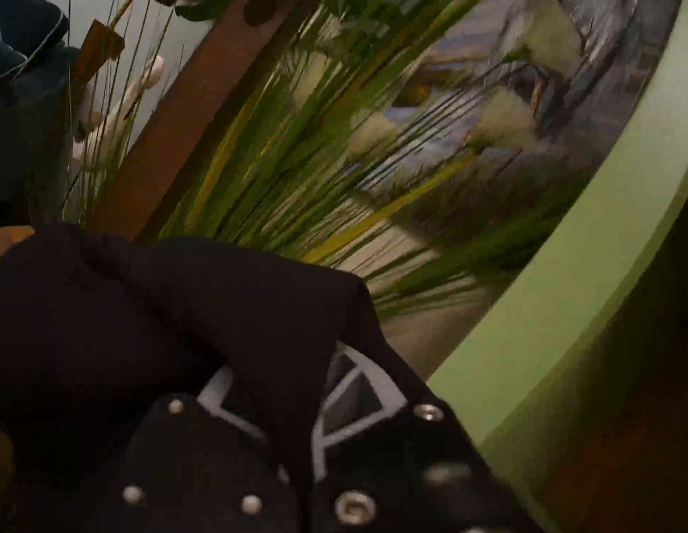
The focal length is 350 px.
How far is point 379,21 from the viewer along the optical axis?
1.250 feet

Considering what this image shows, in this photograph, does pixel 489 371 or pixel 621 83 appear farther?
pixel 621 83

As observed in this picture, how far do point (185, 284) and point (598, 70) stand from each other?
732mm

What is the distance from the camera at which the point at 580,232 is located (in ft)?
0.62

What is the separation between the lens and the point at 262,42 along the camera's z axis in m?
0.31

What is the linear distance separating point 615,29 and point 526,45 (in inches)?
10.14

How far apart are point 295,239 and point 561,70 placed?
1.646 feet

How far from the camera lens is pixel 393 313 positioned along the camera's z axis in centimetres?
55.7

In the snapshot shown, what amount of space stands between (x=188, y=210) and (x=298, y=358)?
1.671ft

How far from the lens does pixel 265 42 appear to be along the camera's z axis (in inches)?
12.21

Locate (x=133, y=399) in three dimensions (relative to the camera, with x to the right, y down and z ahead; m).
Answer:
(-0.057, 0.038, 0.087)

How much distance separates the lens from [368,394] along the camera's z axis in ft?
0.30

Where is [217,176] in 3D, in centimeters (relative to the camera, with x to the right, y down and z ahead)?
(-19.3, -13.8, 50.7)

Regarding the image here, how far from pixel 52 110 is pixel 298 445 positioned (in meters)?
1.44

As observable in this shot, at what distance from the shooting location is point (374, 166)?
587 millimetres

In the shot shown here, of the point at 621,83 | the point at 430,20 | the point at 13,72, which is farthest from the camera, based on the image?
the point at 13,72

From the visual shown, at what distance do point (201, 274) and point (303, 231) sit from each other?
530mm

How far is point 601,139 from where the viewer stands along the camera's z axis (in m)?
0.48

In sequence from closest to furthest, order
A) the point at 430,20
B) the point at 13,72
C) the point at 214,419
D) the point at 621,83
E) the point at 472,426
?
the point at 214,419
the point at 472,426
the point at 430,20
the point at 621,83
the point at 13,72

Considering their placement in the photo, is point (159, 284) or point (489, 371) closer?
point (159, 284)

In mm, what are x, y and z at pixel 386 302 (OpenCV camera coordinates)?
(69, 59, 566)

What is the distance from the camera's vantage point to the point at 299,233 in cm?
63.1
